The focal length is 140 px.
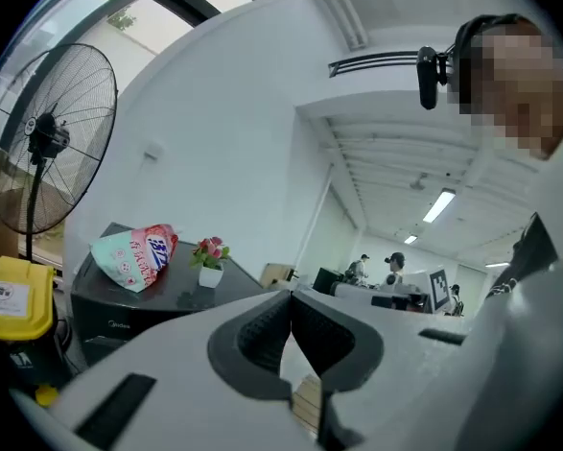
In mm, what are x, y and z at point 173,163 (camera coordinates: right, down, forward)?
(-677, -381, 743)

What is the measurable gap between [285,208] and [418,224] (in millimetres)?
3733

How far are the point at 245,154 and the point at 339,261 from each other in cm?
417.4

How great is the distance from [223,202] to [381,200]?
3322mm

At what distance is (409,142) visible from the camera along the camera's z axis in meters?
1.205

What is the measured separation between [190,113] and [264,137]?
2.079ft

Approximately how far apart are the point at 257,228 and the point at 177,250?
899 millimetres

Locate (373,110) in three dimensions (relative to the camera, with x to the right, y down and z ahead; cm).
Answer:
(81.6, -102.6, 94.4)

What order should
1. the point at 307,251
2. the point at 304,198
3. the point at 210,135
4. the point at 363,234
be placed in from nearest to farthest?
the point at 210,135 → the point at 304,198 → the point at 307,251 → the point at 363,234

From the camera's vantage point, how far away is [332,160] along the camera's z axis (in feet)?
6.980

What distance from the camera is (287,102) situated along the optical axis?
3.904 feet

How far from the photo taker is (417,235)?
10.372 ft

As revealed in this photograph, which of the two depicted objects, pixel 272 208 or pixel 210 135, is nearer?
pixel 210 135

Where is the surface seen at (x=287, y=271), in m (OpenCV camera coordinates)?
(0.078, 0.635, 1.961)

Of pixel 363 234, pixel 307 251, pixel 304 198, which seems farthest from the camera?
pixel 363 234

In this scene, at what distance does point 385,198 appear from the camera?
2.744 m

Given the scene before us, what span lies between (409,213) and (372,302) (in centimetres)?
394.3

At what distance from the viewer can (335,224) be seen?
3261mm

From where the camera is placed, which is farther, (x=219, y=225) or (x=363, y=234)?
(x=363, y=234)

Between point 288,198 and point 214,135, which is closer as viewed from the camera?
point 214,135

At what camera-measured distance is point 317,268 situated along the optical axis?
3.234m

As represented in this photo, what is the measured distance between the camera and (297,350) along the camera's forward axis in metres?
0.829

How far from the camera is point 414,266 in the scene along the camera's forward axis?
133.89 inches
